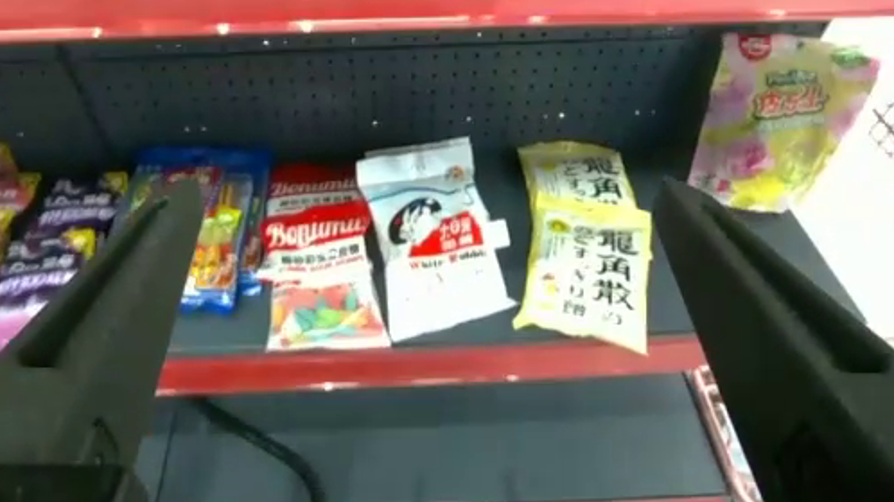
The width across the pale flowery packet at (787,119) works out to 156 millimetres.
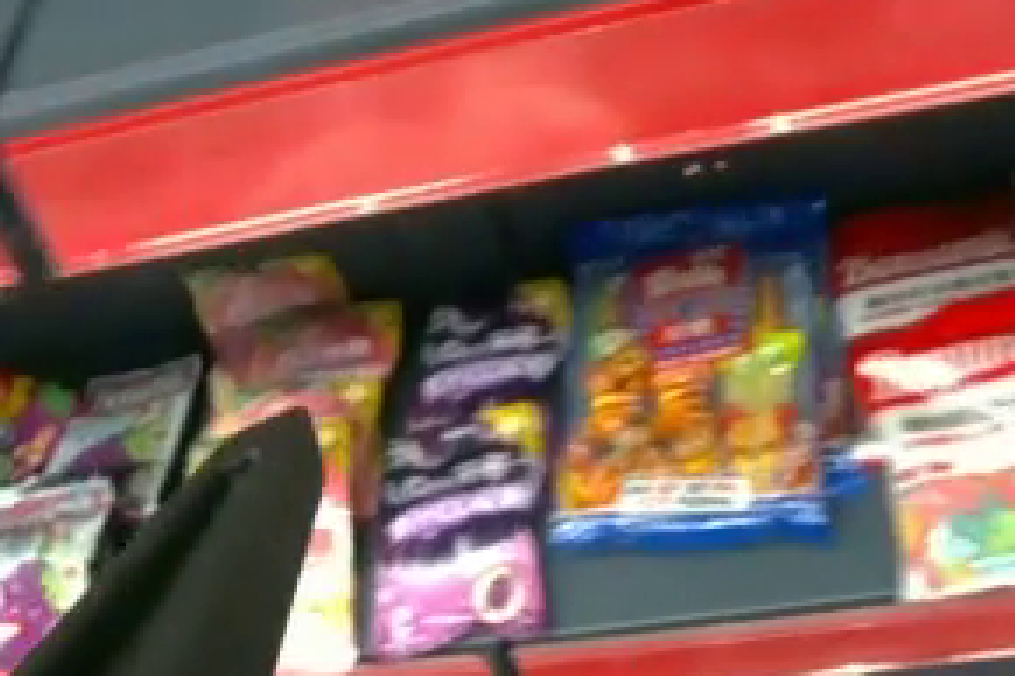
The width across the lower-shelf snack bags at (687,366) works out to 161 millimetres.
